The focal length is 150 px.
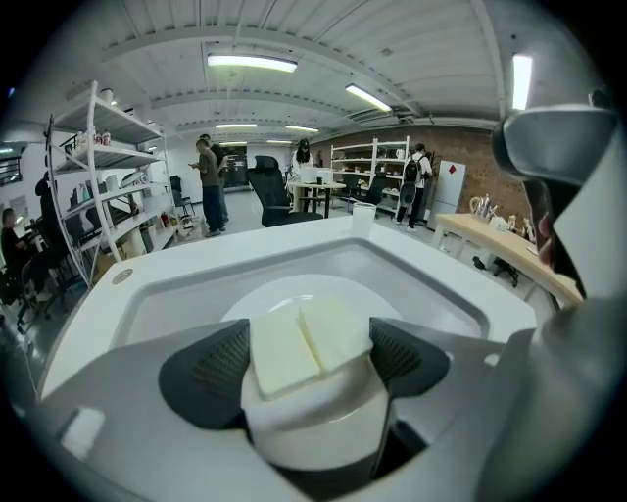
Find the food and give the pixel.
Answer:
(309,344)

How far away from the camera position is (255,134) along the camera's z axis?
3.569 meters

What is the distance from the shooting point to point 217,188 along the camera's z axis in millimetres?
1535

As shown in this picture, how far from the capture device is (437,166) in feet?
5.861

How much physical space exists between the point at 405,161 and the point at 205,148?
290.0 centimetres

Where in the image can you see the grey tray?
[177, 305]

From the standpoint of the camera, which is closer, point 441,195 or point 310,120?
point 441,195

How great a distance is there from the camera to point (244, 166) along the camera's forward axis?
391.5 centimetres

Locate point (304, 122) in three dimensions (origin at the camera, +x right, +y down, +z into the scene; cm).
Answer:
(-23.1, -331.6, 312.9)

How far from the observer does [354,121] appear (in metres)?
2.515

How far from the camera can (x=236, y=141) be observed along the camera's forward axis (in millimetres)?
3492

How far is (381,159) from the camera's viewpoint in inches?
94.45

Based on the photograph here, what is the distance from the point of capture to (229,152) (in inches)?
140.86

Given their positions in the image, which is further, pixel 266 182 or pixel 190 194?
pixel 190 194

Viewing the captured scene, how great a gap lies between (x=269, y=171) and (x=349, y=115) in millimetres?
2754

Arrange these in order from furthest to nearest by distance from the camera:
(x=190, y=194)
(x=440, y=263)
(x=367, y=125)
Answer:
(x=190, y=194), (x=367, y=125), (x=440, y=263)

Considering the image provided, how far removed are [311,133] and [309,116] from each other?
115.6cm

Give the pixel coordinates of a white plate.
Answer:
(285,293)

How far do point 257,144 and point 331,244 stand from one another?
16.438 ft

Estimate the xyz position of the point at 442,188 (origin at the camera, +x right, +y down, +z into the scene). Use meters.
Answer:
(1.907, -0.896, 1.671)
